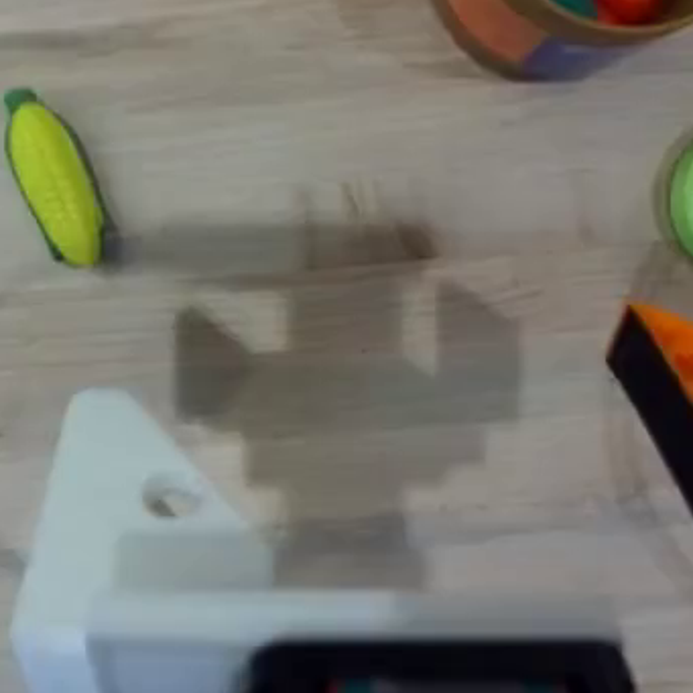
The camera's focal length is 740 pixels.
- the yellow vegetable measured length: 0.102 m
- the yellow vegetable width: 0.036 m
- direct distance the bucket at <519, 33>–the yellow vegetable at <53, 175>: 0.246 m
